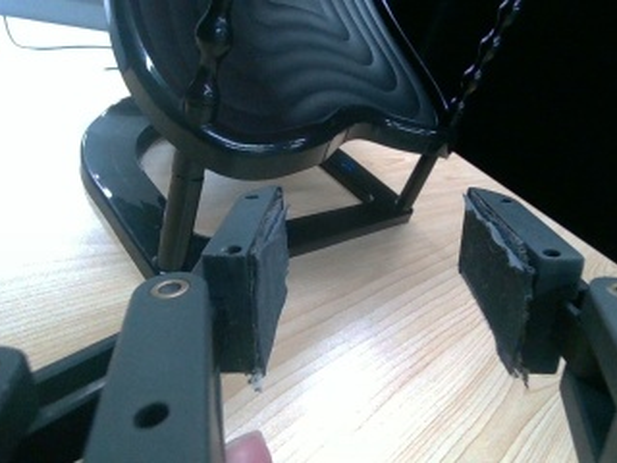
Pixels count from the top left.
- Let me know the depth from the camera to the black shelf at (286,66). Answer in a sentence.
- It's about 27.4 cm away.
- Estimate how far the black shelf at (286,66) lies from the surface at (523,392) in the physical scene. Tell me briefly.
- Roughly 27.6 cm in a straight line.
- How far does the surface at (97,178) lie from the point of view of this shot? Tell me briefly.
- 30.2 cm, roughly.
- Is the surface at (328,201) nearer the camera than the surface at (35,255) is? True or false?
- False
